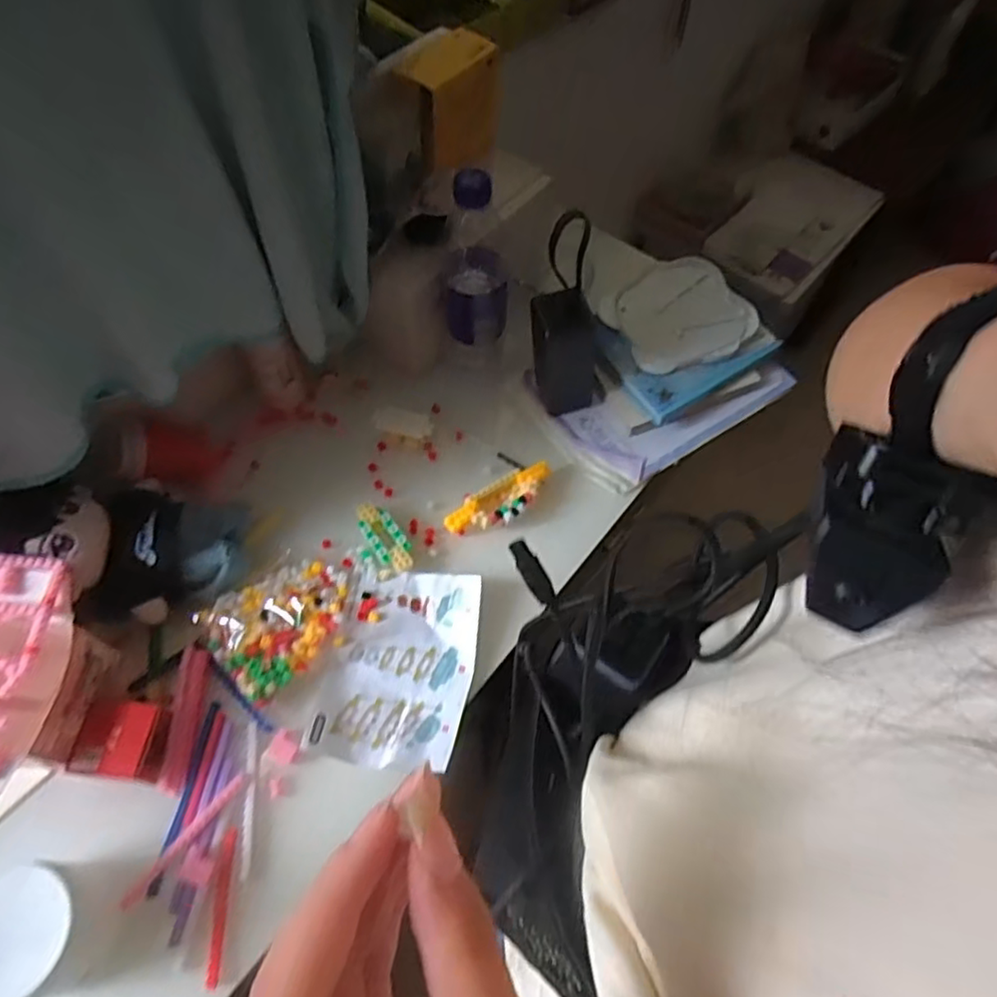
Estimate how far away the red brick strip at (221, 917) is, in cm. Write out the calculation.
Edges: (230, 826), (209, 991)
Actual size ≈ 11.7 cm
Size in pixels = sqrt((230 - 209)^2 + (991 - 826)^2) = 166 px
Focal length ≈ 650 px
Depth = focal length * actual size / size in pixels = 650 * 11.7 / 166 = 45.8 cm
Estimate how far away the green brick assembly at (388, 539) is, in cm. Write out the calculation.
Edges: (375, 506), (393, 572)
Actual size ≈ 6.4 cm
Size in pixels = sqrt((393 - 375)^2 + (572 - 506)^2) = 68 px
Depth = focal length * actual size / size in pixels = 650 * 6.4 / 68 = 61.2 cm
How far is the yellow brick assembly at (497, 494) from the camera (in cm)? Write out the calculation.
Edges: (446, 530), (550, 473)
Actual size ≈ 11.4 cm
Size in pixels = sqrt((550 - 446)^2 + (530 - 473)^2) = 119 px
Depth = focal length * actual size / size in pixels = 650 * 11.4 / 119 = 62.3 cm
